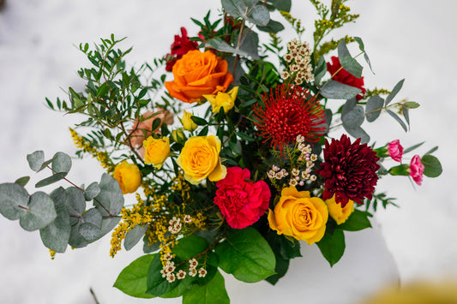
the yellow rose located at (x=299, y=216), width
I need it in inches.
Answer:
roughly 2.1 inches
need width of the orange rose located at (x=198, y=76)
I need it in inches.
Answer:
roughly 2.7 inches
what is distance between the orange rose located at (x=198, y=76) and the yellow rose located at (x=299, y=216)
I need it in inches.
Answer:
roughly 7.0 inches
